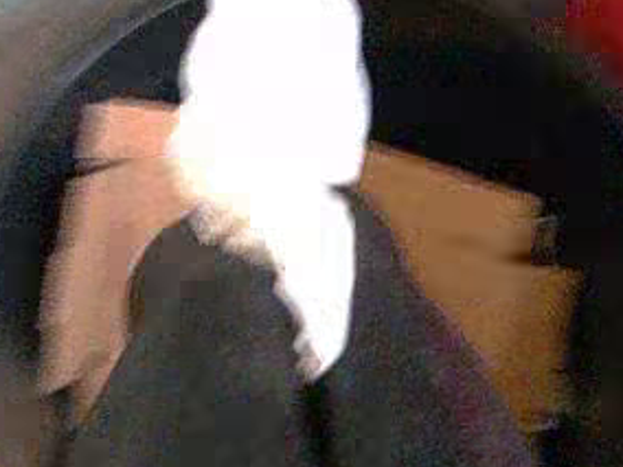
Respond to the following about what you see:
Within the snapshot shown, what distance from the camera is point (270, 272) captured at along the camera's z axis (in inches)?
2.78

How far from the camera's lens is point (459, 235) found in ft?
1.36

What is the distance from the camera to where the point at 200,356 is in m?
0.06

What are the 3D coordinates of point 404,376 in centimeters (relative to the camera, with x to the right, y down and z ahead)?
(0.6, 1.0, 6.4)

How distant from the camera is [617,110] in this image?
0.38 metres

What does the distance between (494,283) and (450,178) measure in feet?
0.17

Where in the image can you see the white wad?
(268, 84)

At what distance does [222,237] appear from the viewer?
0.07m

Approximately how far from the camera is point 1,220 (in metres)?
0.39

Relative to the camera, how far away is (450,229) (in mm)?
414

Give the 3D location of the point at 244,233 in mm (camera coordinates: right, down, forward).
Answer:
(-6, 0, 74)

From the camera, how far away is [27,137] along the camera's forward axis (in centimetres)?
39.6
